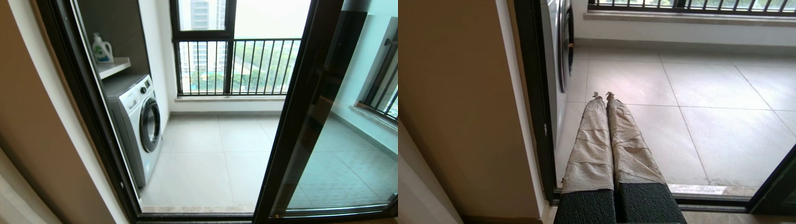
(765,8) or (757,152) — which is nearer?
(757,152)

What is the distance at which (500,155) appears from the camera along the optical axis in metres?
0.539

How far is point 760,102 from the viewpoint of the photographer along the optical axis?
1.676 m

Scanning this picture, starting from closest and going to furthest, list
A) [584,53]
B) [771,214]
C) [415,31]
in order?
[415,31], [771,214], [584,53]

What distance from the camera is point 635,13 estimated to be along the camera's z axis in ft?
7.300

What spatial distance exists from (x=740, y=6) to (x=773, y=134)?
1.345 meters

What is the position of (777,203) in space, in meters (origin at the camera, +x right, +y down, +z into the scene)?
(0.704, 0.359, 0.977)

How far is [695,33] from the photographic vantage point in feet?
7.264

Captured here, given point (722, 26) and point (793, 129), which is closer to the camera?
point (793, 129)

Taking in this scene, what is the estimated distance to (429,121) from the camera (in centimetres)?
43.8

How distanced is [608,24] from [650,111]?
99.5 centimetres

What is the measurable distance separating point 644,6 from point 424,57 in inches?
88.01

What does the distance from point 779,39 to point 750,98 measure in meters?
0.955

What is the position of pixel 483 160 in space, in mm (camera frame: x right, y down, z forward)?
(-254, 108, 534)

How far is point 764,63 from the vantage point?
2025 mm

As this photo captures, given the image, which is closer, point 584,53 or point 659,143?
point 659,143

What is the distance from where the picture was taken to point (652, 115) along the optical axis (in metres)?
1.544

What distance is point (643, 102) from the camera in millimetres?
1644

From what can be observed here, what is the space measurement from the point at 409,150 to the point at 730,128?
155.0 centimetres

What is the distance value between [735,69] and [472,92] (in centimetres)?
202.3

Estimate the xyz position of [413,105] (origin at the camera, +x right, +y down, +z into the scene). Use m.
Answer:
(-0.321, -0.011, 0.412)

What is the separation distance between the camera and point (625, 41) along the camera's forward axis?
227.7cm

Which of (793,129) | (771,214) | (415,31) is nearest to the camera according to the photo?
(415,31)
